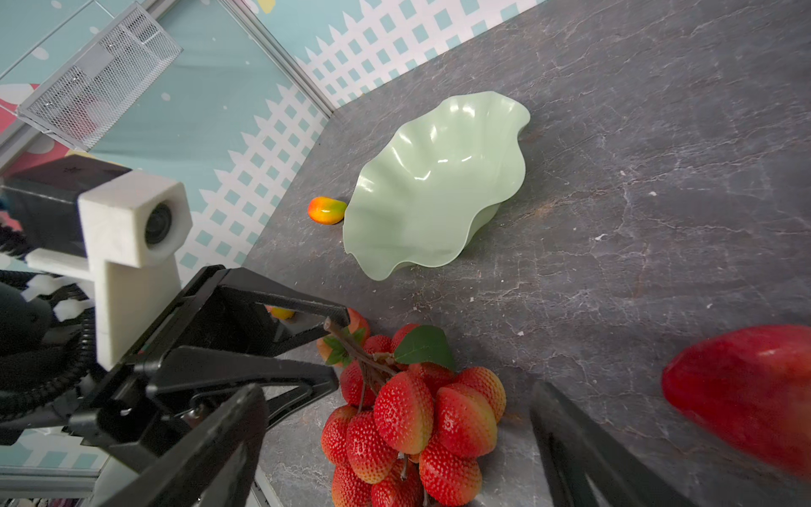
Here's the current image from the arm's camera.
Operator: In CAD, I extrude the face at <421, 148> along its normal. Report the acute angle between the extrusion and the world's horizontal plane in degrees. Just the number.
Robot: 32
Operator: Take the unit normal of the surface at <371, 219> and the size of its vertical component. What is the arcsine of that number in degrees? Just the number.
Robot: 33
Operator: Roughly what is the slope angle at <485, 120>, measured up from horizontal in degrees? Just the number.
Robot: 52
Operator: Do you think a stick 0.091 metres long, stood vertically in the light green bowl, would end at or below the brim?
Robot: nope
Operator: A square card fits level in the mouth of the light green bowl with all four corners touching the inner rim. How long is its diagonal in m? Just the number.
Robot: 0.207
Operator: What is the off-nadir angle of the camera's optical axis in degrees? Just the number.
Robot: 49
